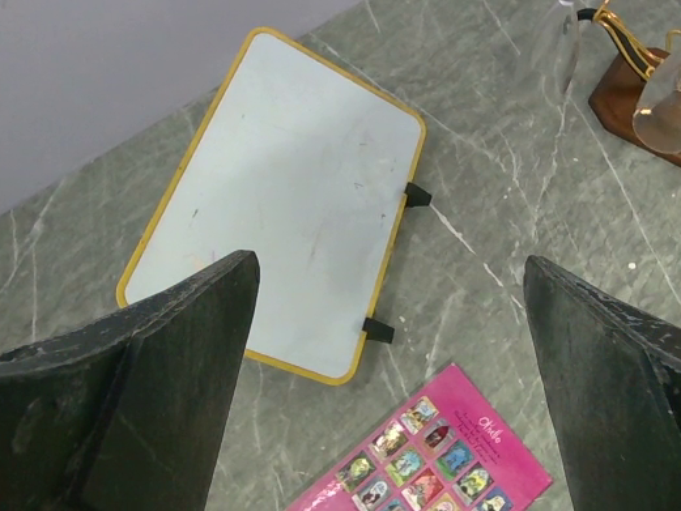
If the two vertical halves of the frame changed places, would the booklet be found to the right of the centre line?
No
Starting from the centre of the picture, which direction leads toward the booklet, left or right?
Right
